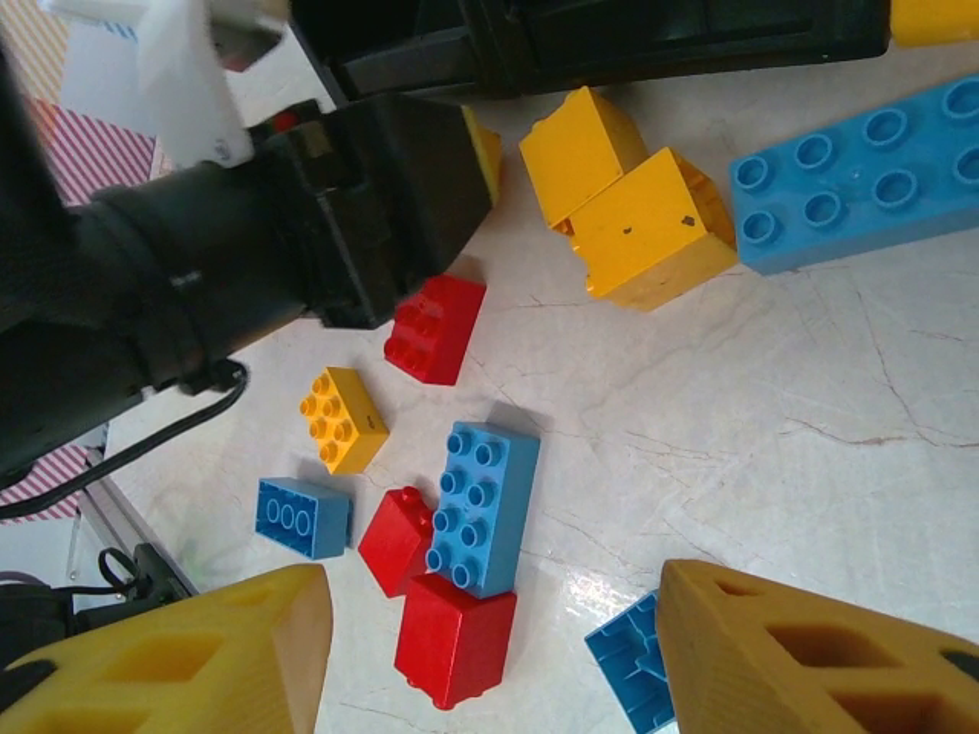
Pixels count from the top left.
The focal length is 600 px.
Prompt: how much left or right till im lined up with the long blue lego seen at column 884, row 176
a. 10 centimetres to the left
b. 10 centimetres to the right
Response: b.

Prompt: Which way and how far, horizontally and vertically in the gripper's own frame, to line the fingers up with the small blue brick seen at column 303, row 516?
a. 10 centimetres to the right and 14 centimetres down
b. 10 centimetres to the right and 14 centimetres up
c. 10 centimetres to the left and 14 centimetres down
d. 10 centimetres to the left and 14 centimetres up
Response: c.

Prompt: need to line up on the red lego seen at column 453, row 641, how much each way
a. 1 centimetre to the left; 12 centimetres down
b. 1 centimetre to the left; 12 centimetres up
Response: a.

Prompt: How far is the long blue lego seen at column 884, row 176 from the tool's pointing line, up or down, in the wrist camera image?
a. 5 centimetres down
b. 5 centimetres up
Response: b.

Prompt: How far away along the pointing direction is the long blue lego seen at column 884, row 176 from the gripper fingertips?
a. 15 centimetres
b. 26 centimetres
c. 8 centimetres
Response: c.

